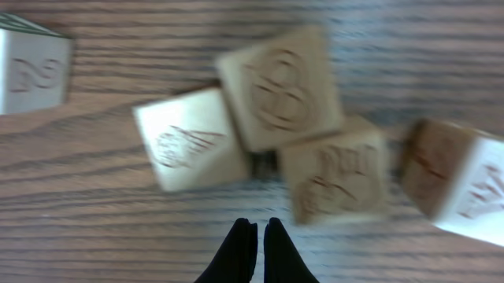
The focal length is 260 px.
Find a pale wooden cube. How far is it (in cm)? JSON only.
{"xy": [276, 73], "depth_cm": 7.2}
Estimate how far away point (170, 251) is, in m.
0.134
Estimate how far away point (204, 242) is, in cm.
13.0
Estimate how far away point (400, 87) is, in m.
0.097
